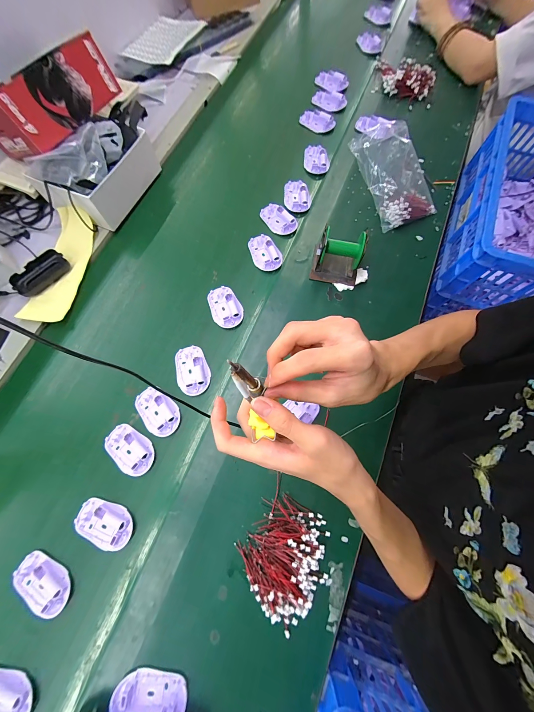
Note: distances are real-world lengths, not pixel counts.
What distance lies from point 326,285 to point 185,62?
2.475ft

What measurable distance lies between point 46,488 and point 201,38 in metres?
1.137

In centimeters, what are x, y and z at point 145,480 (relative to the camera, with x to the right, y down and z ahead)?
(-20.7, 21.1, 43.0)

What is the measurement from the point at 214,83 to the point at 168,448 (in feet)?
3.106

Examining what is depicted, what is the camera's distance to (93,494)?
0.424 metres

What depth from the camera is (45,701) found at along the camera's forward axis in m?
0.347

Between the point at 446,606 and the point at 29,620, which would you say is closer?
the point at 446,606

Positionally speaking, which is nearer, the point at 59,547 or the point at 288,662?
the point at 288,662

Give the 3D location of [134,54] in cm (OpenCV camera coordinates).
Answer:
(-35.9, -81.4, 68.5)

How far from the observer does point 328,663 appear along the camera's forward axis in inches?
14.66

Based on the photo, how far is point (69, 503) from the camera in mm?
420

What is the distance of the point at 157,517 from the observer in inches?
16.47

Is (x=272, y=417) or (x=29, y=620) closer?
(x=272, y=417)

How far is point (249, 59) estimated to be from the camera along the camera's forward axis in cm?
76.1

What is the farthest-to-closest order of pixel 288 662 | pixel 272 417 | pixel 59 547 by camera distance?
pixel 59 547
pixel 288 662
pixel 272 417

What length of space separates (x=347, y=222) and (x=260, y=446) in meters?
0.550

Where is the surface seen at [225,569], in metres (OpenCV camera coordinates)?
(-0.064, 0.331, 0.393)

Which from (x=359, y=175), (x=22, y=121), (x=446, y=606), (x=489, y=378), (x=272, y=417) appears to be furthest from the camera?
(x=359, y=175)

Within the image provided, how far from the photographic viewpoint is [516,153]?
2.100 ft

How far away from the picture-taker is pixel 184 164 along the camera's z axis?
62.6cm

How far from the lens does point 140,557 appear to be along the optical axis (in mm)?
399

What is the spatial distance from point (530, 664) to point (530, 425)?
0.542ft

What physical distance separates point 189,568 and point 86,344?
1.424 ft
